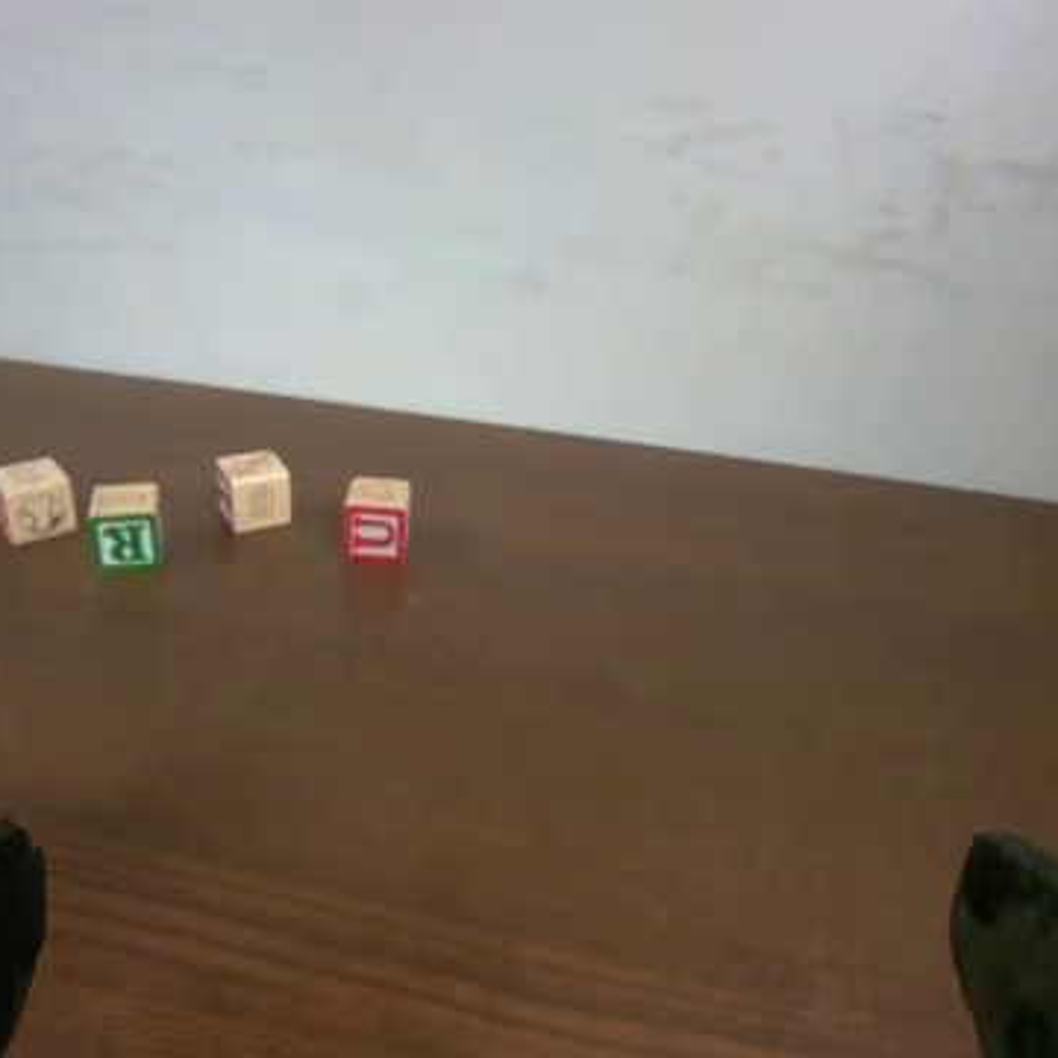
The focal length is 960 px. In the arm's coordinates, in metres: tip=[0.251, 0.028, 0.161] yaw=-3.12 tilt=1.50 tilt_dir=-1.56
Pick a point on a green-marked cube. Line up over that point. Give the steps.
Green-marked cube: pixel (127, 504)
Going straight down, the gripper lands: below the picture
Offset right in the picture ≈ -0.162 m
Offset up in the picture ≈ 0.329 m
Picture right, in the arm's axes = (cos(yaw), sin(yaw)) = (cos(-3.12), sin(-3.12)) = (-1.000, -0.022)
Picture up, in the arm's axes = (-sin(yaw), cos(yaw)) = (0.022, -1.000)
Move = offset right × picture right + offset up × picture up = -0.162 × (-1.000, -0.022) + 0.329 × (0.022, -1.000) = (0.169, -0.325) m
Goal = tip + move = (0.251, 0.028) + (0.169, -0.325) = (0.420, -0.297) m
Length of the move = √(0.169² + (-0.325)²) = 0.366 m
Lined up before the move (within 0.02 m)? 0.366 ≥ 0.02, so no
